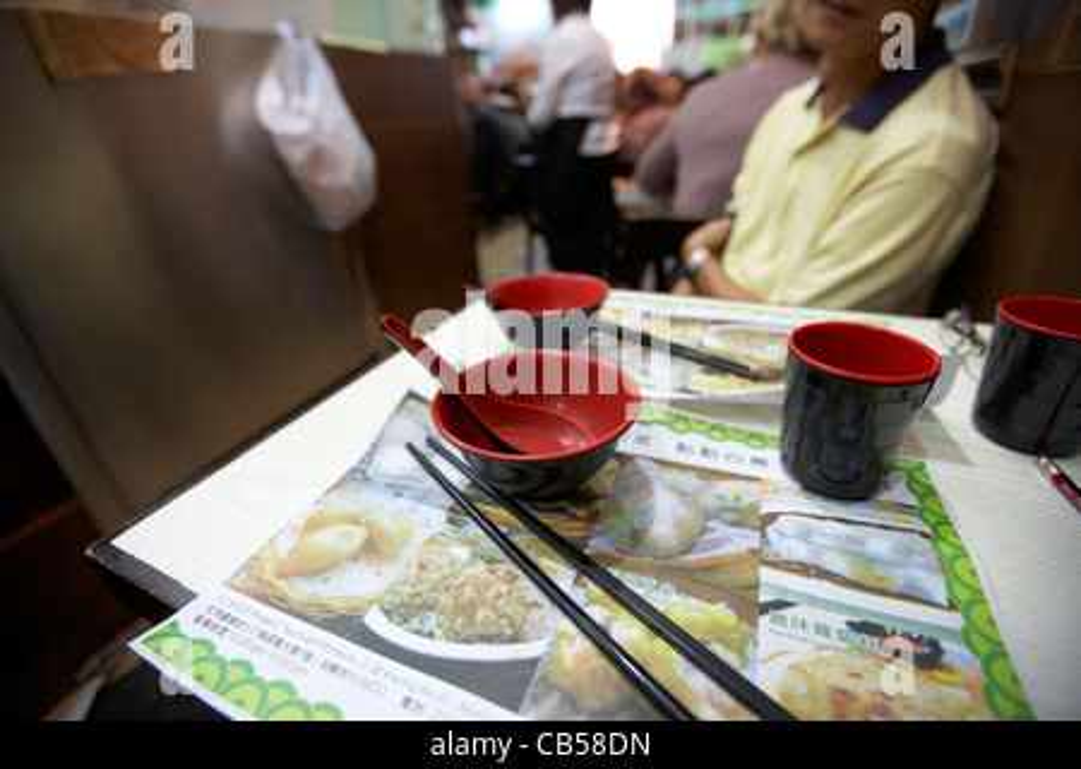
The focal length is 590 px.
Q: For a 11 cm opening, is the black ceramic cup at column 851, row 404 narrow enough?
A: yes
